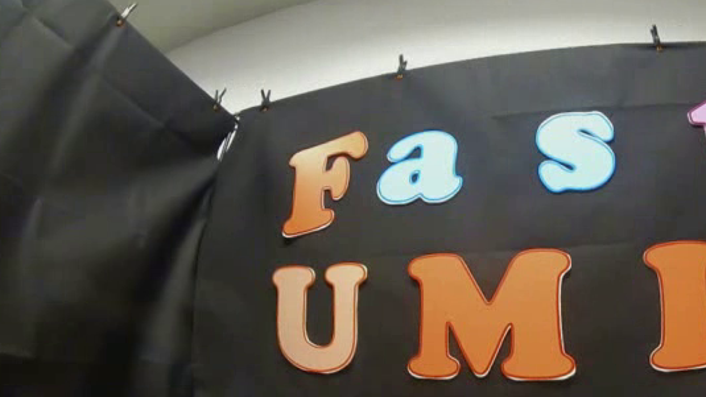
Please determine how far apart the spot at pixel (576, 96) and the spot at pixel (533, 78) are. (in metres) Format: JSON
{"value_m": 0.160}
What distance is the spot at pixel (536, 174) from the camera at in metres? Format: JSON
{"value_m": 0.948}
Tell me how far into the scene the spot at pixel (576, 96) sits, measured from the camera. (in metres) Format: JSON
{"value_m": 1.034}
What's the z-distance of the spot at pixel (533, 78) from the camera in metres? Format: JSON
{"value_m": 1.146}
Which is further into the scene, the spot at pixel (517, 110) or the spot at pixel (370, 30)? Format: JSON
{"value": "spot at pixel (370, 30)"}
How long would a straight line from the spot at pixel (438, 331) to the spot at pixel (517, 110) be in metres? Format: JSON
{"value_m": 0.701}
